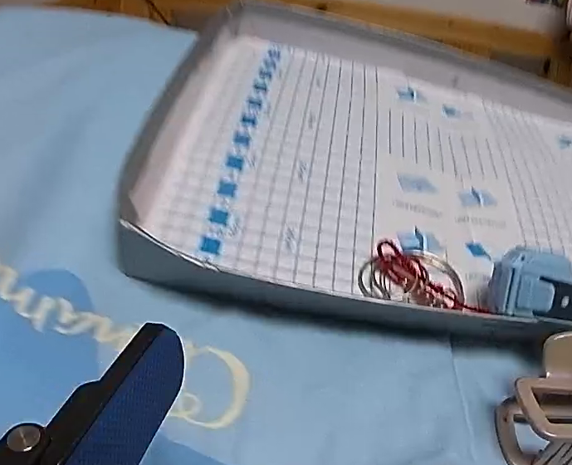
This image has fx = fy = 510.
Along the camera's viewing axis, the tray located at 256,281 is 21.9cm out.
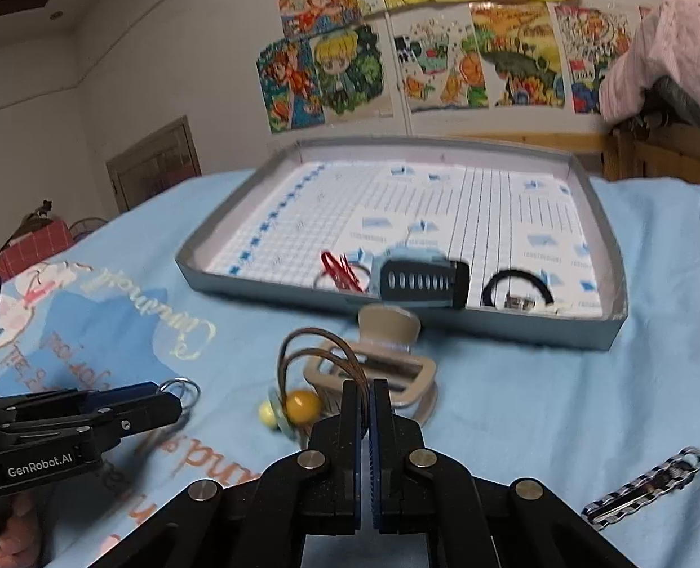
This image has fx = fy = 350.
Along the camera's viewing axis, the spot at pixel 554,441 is 12.3cm out.
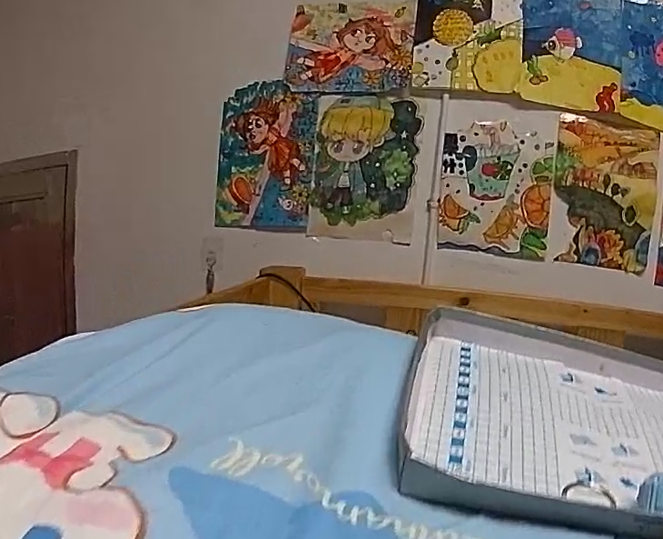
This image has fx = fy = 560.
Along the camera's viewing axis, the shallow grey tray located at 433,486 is 35.3cm out.
